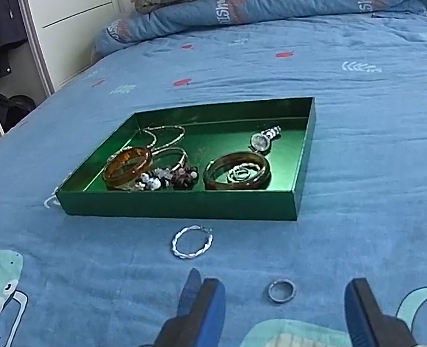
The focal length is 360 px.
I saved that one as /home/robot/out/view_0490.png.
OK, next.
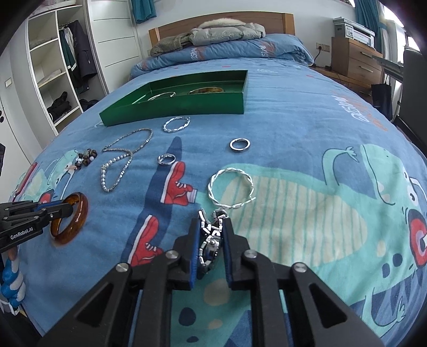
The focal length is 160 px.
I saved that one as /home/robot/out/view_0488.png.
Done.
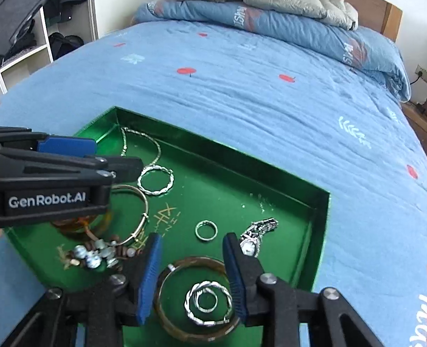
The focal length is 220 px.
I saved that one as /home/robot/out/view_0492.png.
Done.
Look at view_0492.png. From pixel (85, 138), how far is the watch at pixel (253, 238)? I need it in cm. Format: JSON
{"estimate_cm": 17.7}
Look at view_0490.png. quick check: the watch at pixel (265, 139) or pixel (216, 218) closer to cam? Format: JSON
{"estimate": "pixel (216, 218)"}
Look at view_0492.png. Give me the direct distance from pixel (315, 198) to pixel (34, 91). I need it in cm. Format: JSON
{"estimate_cm": 64.8}
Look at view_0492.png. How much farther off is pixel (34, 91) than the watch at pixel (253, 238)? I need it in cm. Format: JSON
{"estimate_cm": 20.3}
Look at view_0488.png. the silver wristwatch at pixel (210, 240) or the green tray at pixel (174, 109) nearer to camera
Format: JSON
{"estimate": "silver wristwatch"}
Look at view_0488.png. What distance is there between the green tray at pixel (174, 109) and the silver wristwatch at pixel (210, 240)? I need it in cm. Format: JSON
{"estimate_cm": 21.4}
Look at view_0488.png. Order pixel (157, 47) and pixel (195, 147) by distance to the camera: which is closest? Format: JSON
{"estimate": "pixel (195, 147)"}
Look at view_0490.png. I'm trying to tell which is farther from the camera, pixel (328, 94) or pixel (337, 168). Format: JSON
{"estimate": "pixel (328, 94)"}
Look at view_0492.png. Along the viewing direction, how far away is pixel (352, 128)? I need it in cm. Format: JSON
{"estimate_cm": 38.5}
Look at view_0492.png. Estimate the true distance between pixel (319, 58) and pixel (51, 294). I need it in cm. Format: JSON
{"estimate_cm": 100.4}
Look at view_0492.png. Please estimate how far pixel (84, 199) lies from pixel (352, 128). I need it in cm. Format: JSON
{"estimate_cm": 48.0}
